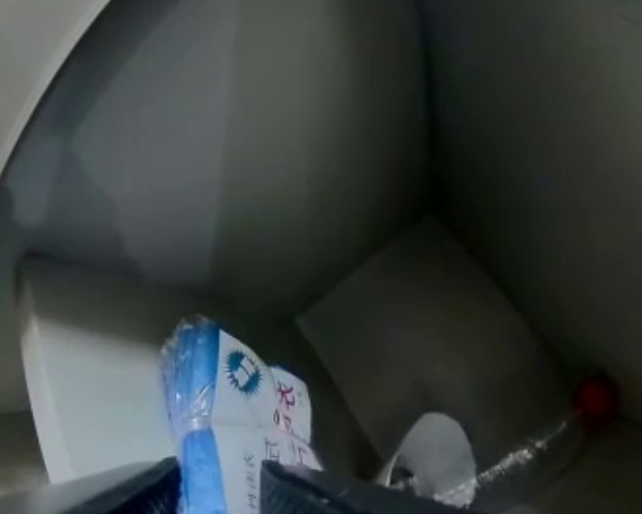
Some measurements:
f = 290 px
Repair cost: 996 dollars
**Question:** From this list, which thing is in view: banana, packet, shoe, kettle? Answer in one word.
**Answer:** Packet

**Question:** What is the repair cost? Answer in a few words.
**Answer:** 996 dollars

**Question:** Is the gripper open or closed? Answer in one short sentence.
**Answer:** The gripper is partly open, with a gap between its two dark fingers.

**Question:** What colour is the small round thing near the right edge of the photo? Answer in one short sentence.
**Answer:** It is red.

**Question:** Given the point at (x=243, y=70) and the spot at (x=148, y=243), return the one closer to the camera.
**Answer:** The point at (x=243, y=70).

